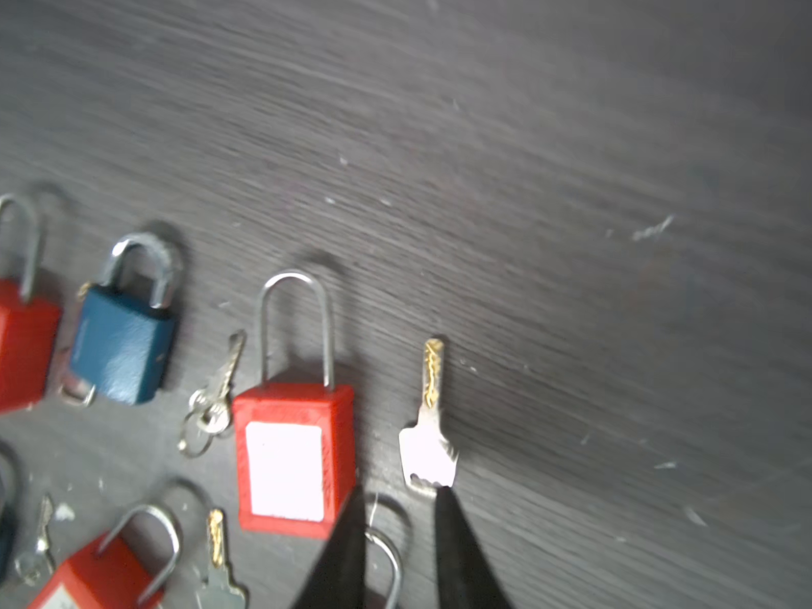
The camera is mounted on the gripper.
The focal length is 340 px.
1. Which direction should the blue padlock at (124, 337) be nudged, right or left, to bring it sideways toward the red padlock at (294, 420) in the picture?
Right
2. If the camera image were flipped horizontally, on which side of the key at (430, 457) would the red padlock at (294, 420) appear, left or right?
Right
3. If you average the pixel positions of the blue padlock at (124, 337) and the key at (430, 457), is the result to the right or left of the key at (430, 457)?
Left
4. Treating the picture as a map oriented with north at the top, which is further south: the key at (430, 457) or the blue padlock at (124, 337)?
The key
